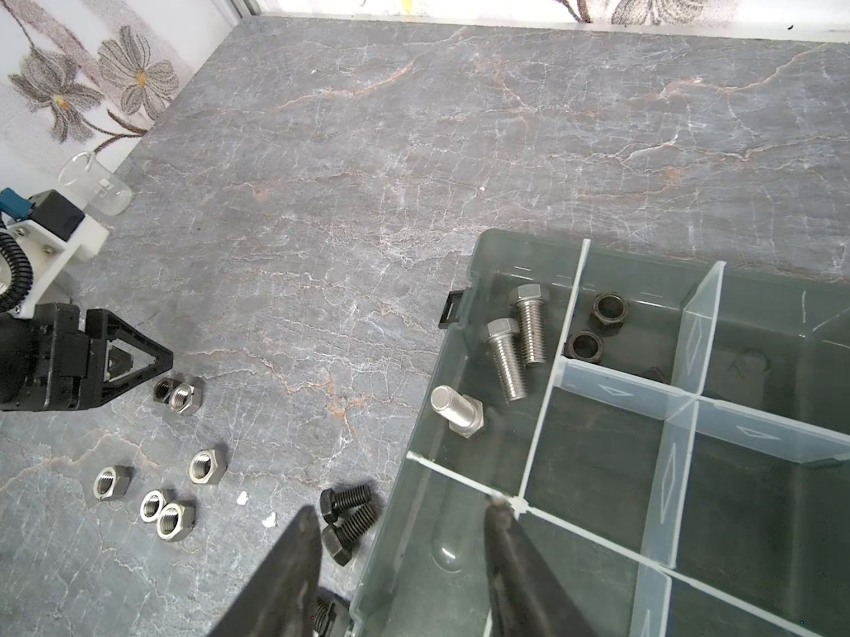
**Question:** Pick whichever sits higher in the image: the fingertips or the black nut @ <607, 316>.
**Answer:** In the image, the black nut @ <607, 316> appears higher than the fingertips.

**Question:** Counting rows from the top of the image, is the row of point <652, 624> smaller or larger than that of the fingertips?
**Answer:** The row number is larger for point <652, 624>.

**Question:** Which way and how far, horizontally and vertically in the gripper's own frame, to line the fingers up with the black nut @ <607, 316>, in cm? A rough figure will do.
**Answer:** Go 14 centimeters to the right and 3 centimeters down.

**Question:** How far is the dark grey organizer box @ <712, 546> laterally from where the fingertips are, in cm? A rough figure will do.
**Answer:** Should be 16 centimeters to the right.

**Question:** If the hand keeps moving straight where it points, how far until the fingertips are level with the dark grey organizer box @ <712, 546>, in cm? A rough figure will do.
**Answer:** Around 6 centimeters to go.

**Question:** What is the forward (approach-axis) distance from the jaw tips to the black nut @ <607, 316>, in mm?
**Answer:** That'd be 165 millimeters.

